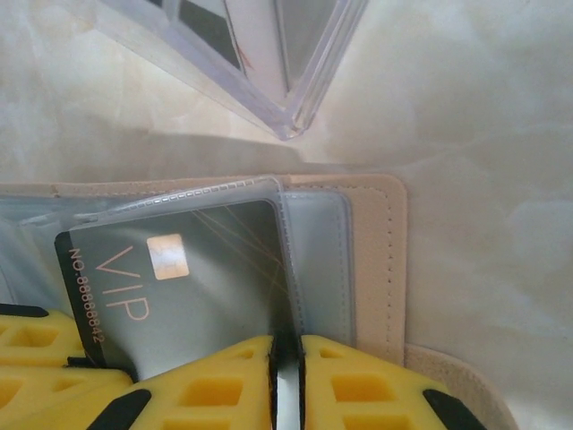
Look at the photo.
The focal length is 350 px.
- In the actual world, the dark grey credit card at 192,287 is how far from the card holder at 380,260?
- Roughly 4.8 centimeters in a straight line.
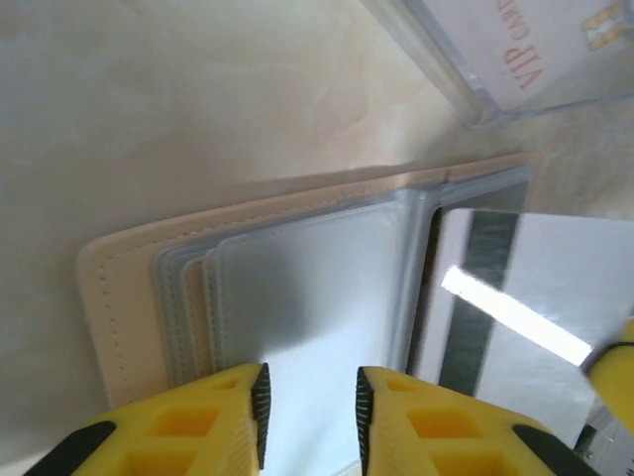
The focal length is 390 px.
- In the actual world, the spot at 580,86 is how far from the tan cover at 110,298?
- Roughly 12.5 centimeters in a straight line.
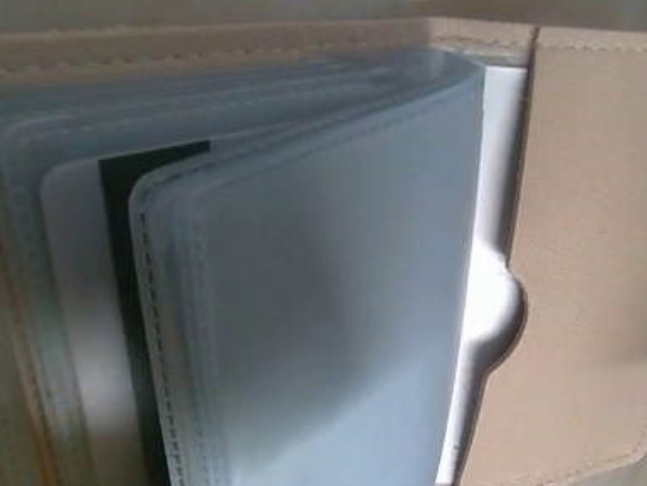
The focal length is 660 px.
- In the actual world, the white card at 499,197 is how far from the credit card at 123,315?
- Roughly 7.1 centimeters in a straight line.
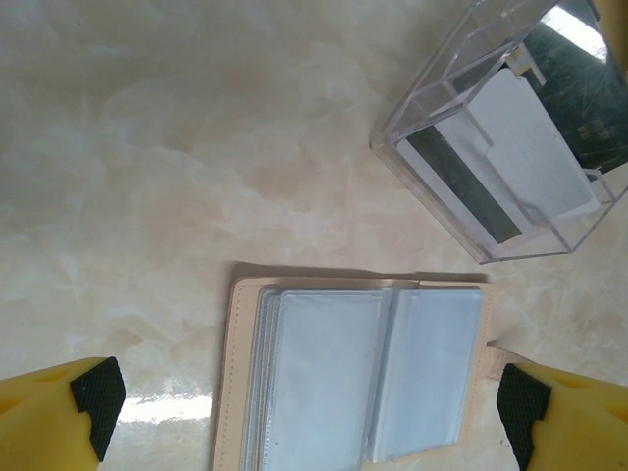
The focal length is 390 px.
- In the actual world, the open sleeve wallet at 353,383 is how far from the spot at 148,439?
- Roughly 9.9 centimeters in a straight line.
